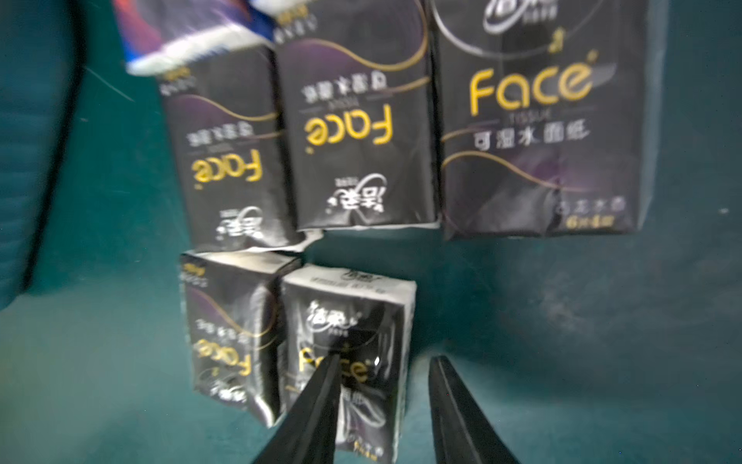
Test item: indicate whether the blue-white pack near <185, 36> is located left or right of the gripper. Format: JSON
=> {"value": "left"}
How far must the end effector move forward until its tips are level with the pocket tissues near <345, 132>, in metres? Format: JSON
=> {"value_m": 0.019}
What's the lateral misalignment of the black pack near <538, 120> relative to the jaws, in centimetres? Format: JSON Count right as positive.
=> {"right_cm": 4.0}
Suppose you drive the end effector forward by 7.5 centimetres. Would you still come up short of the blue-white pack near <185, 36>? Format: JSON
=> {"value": false}
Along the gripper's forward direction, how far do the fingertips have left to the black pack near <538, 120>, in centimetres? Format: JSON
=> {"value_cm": 0.6}
